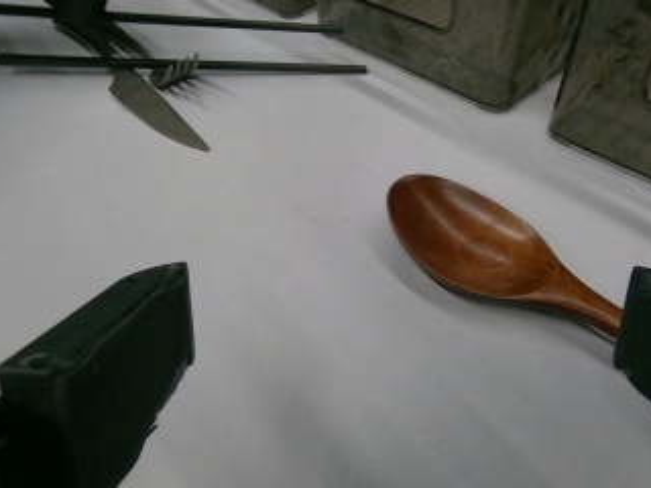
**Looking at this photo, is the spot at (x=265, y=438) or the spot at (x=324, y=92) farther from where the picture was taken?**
The spot at (x=324, y=92)

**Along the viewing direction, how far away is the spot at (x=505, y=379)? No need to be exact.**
Around 13 cm

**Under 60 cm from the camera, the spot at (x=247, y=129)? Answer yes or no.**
Yes

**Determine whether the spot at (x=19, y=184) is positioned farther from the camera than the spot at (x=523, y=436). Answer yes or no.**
Yes

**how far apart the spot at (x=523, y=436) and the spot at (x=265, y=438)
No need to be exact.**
Around 7 cm

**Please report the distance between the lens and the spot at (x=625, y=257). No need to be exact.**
Around 15 cm

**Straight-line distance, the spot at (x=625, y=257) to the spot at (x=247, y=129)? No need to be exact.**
Around 18 cm

